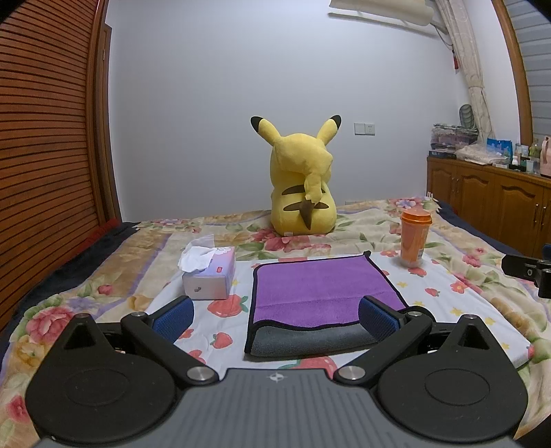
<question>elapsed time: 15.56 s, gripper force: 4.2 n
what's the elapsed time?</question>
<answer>the elapsed time is 15.56 s.</answer>
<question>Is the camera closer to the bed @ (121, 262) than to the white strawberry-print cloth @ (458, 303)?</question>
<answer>No</answer>
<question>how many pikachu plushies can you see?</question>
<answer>there is one pikachu plush.</answer>
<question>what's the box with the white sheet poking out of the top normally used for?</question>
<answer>dispensing tissues</answer>
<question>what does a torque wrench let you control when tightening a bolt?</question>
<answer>it lets you control how much turning force goes into the bolt.</answer>
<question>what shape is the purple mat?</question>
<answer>a flat rectangle</answer>
